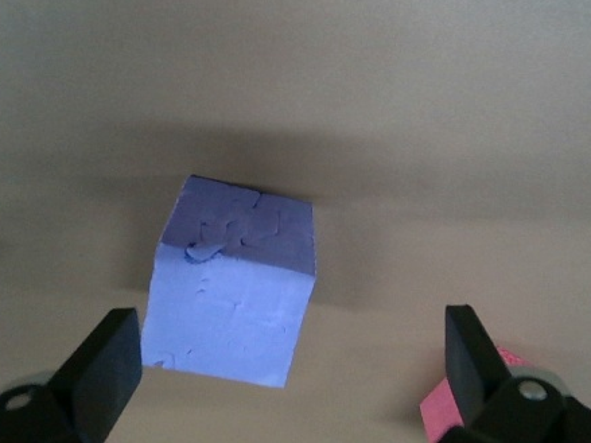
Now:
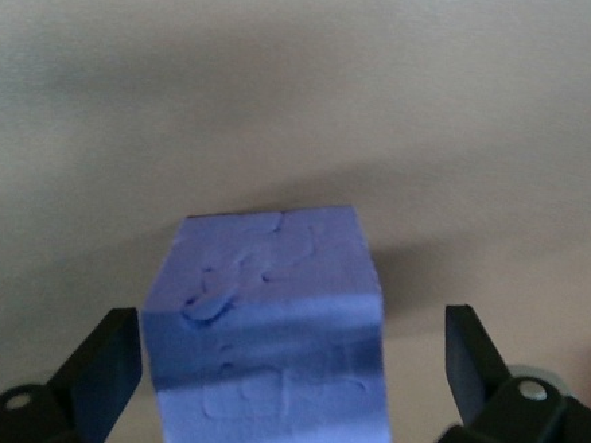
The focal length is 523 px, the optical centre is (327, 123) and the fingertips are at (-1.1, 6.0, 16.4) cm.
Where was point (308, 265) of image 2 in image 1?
[273, 242]
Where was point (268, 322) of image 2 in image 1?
[238, 272]
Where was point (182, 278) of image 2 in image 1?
[187, 224]
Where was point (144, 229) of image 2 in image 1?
[157, 173]
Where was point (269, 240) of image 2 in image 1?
[249, 213]
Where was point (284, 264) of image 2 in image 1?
[257, 236]
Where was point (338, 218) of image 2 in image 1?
[299, 211]
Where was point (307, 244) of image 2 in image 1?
[275, 225]
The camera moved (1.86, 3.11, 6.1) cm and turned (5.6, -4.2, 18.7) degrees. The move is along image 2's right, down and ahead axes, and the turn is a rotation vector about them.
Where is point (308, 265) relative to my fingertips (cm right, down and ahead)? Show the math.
In image 1: (273, 242)
Lens distortion: small
Corrected for the turn = (273, 242) rotated by (-5.6, 4.2, -18.7) degrees = (360, 301)
Parallax in x = 360 - 308 = 52 px
Pixels from centre = 360 - 327 = 33 px
Depth = (focal length * move right - pixels from centre * move ahead) / parallax = (523 * 1.86 - 33 * 6.1) / 52 = (972.78 - 201.3) / 52 = 771.48 / 52 = 14.8 cm
Right of the camera = (x - centre x) * depth / focal length = (308 - 327) * 14.8 / 523 = -0.5 cm
Down from the camera = (y - centre y) * depth / focal length = (265 - 123) * 14.8 / 523 = 4.0 cm
From the fingertips = (right, down, depth) - fingertips = (-0.5, 4.0, 14.8) - (-1.1, 6.0, 16.4) = (0.6, -2.0, -1.6) cm
Between the fingers? no
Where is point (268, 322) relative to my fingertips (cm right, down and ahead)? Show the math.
In image 1: (238, 272)
Lens distortion: small
Corrected for the turn = (238, 272) rotated by (-5.6, 4.2, -18.7) degrees = (336, 342)
Parallax in x = 336 - 268 = 68 px
Pixels from centre = 336 - 327 = 9 px
Depth = (focal length * move right - pixels from centre * move ahead) / parallax = (523 * 1.86 - 9 * 6.1) / 68 = (972.78 - 54.9) / 68 = 917.88 / 68 = 13.5 cm
Right of the camera = (x - centre x) * depth / focal length = (268 - 327) * 13.5 / 523 = -1.5 cm
Down from the camera = (y - centre y) * depth / focal length = (322 - 123) * 13.5 / 523 = 5.1 cm
From the fingertips = (right, down, depth) - fingertips = (-1.5, 5.1, 13.5) - (-1.1, 6.0, 16.4) = (-0.4, -0.9, -2.9) cm
Between the fingers? maybe
